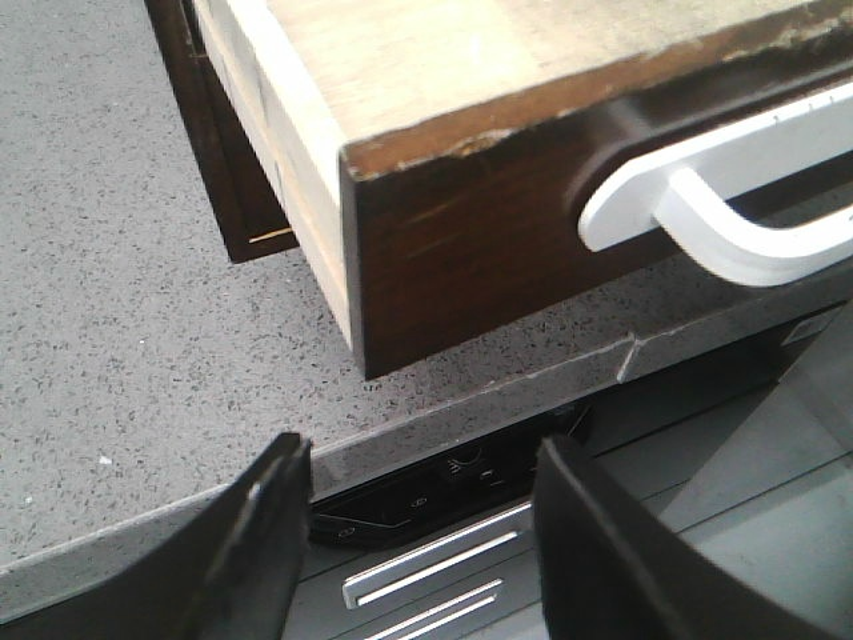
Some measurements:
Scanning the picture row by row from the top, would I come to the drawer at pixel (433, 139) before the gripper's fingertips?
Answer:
Yes.
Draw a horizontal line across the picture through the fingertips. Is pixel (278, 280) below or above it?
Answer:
Above.
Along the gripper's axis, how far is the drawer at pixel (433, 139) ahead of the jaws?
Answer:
2.9cm.
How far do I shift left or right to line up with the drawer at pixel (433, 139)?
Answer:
0.2cm to the right.
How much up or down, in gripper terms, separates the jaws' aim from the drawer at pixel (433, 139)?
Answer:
5.5cm up.
